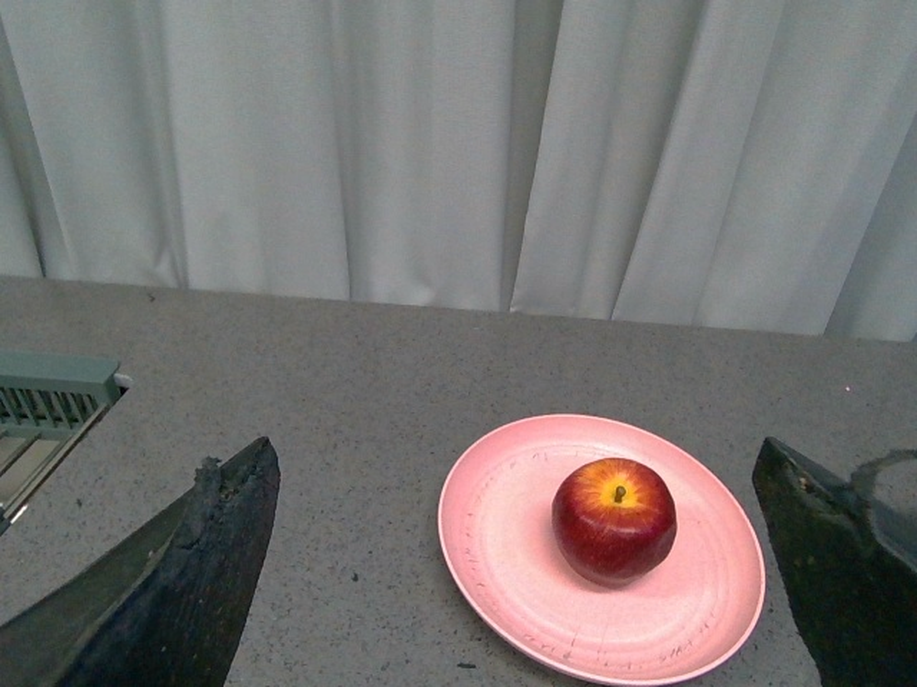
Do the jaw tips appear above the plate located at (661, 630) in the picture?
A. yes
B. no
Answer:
A.
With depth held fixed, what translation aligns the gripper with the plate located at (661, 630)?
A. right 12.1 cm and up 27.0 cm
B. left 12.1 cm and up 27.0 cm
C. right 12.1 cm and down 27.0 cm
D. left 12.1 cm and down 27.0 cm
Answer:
C.
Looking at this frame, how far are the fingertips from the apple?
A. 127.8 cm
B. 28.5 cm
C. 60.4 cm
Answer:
B.
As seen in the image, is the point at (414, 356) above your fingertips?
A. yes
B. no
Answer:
A.
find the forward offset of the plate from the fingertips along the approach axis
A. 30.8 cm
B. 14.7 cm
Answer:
B.
